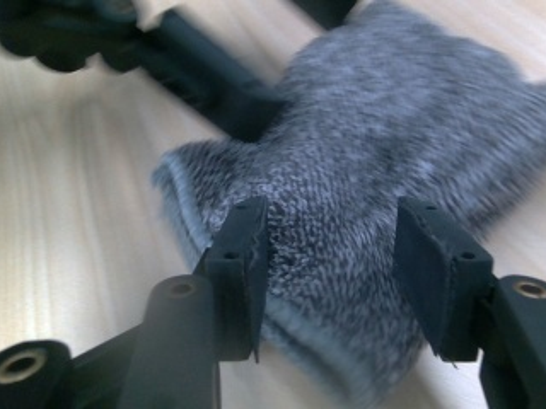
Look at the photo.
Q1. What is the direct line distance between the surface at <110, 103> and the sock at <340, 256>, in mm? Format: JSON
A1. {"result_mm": 172}

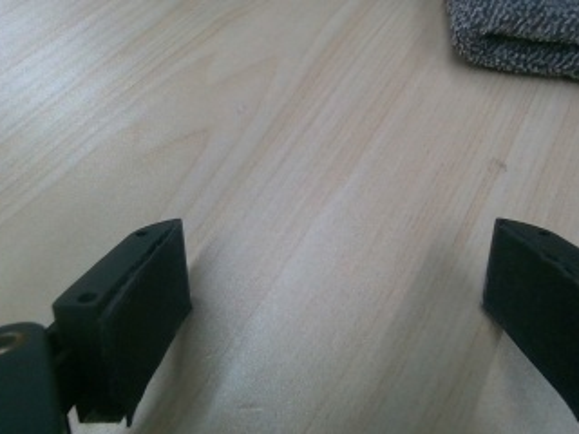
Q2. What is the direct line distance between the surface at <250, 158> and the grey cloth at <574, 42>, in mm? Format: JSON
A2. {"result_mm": 116}

